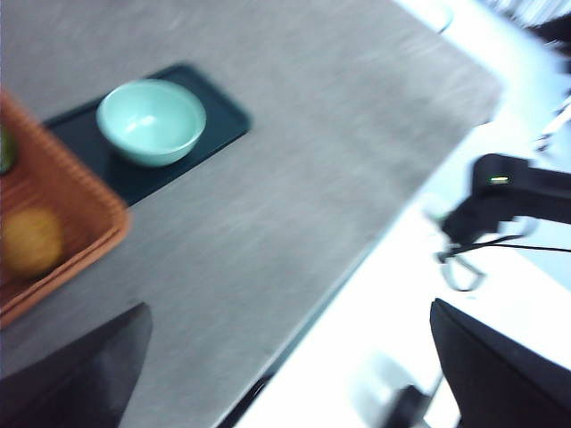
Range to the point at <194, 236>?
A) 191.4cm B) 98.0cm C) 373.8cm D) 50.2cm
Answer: D) 50.2cm
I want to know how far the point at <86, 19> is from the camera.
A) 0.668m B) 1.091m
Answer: A) 0.668m
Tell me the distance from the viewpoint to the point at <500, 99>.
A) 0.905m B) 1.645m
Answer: A) 0.905m
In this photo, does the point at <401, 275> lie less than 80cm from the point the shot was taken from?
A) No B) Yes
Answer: B) Yes
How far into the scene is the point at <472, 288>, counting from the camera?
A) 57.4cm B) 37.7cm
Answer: A) 57.4cm
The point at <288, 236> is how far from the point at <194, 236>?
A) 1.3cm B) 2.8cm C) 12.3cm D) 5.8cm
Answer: C) 12.3cm
